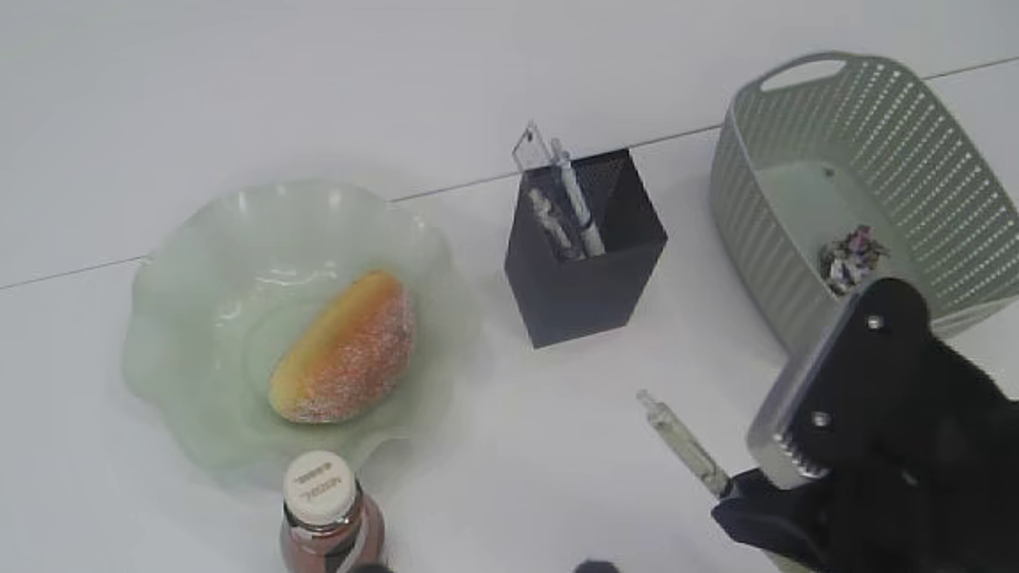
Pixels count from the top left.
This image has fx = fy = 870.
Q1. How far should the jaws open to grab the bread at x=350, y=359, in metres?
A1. 0.06 metres.

